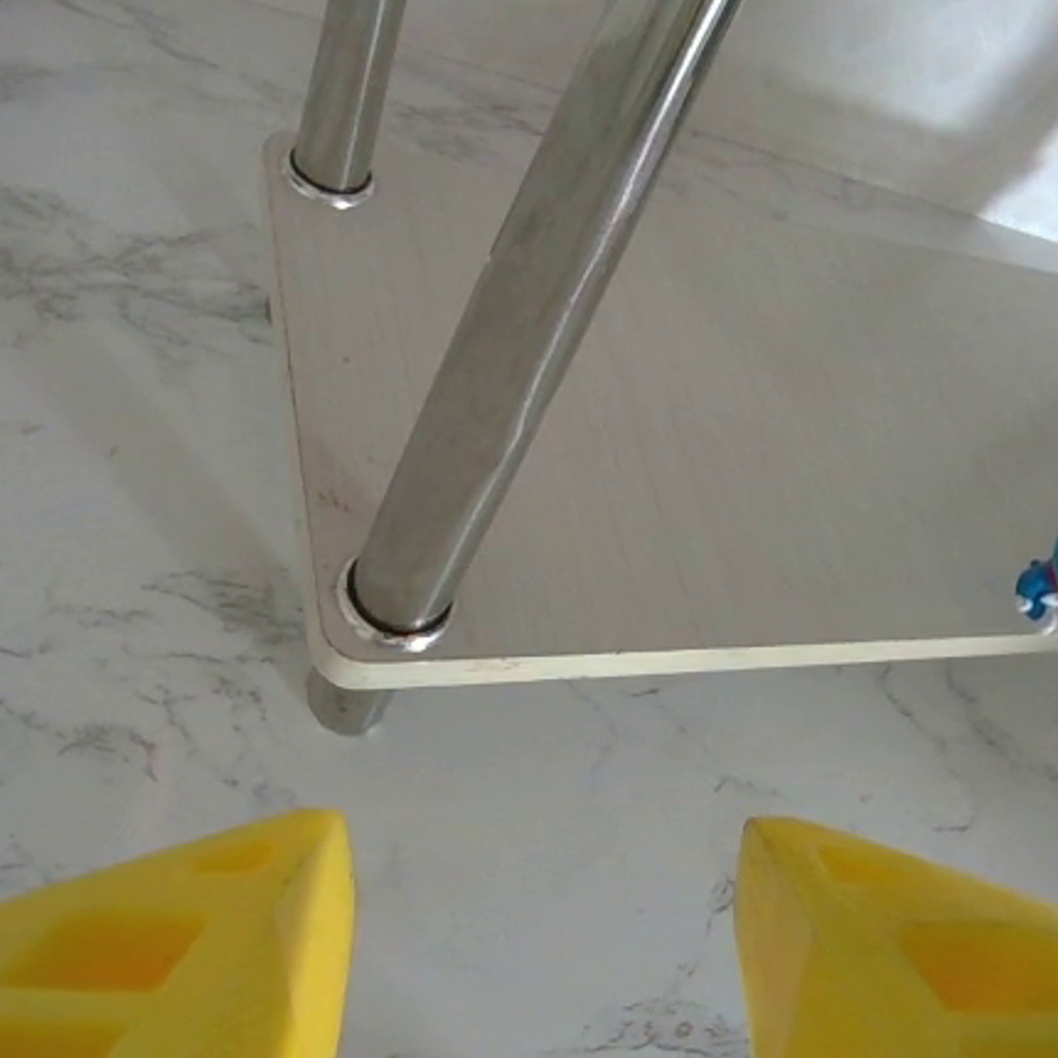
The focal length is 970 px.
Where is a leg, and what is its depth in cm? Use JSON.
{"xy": [350, 82], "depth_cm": 28.2}
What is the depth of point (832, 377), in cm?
36.1
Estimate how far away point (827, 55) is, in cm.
52.3
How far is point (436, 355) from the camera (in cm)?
29.3
